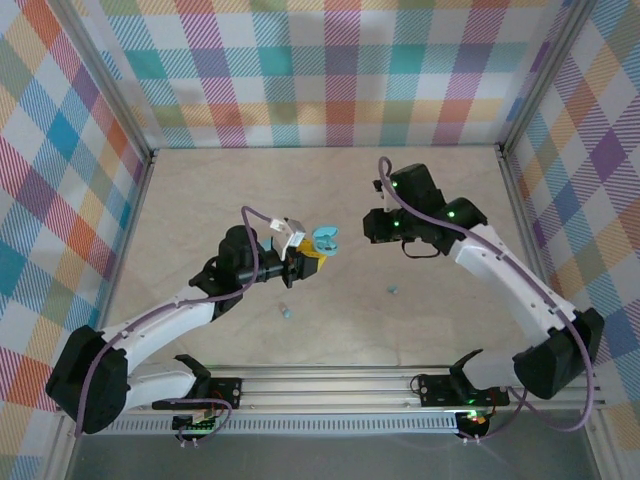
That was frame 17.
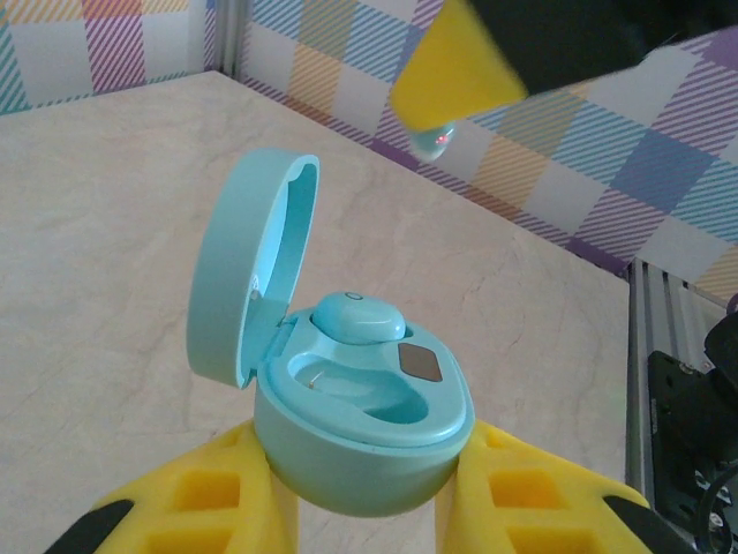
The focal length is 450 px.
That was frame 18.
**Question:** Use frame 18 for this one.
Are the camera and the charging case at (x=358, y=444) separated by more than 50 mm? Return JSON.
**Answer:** {"result": true}

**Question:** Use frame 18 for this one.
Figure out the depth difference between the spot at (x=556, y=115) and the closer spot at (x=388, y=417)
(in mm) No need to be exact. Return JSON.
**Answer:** {"result_mm": 538}

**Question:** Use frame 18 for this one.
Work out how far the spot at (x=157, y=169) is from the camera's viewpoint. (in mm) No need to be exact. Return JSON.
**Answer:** {"result_mm": 494}

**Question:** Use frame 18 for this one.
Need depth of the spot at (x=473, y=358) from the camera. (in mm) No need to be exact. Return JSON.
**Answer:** {"result_mm": 415}

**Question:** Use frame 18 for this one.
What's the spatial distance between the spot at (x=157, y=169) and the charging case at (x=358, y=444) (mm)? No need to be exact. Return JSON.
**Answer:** {"result_mm": 506}

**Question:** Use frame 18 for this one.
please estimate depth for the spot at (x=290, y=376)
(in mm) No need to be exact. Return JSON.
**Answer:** {"result_mm": 74}

